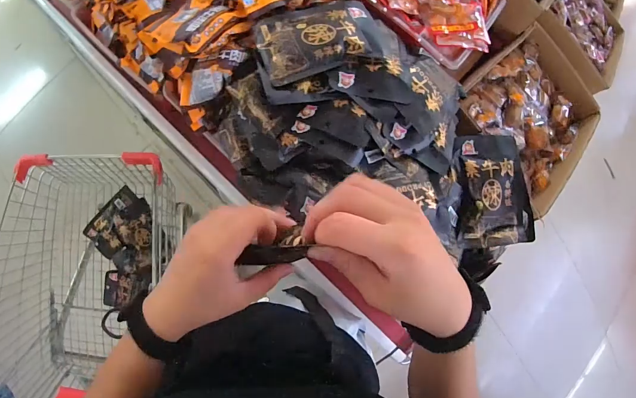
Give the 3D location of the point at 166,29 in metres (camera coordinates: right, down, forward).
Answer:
(-0.212, -0.249, 0.461)

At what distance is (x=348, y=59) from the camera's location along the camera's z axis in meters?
0.473

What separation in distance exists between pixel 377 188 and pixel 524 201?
441mm

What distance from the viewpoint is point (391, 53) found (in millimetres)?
491

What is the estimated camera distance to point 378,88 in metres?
0.484

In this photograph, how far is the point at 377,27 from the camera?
500 millimetres

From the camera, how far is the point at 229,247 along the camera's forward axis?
0.247 meters

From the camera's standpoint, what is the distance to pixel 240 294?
261 millimetres

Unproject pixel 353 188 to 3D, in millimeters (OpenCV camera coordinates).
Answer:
(21, -6, 218)

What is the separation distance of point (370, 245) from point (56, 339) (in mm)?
999

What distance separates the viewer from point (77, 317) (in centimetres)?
78.6

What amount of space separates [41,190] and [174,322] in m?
0.722

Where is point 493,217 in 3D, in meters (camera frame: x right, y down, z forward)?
(0.277, 0.026, 0.530)

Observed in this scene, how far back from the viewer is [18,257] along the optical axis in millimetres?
612

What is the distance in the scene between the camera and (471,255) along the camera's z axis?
0.542 metres
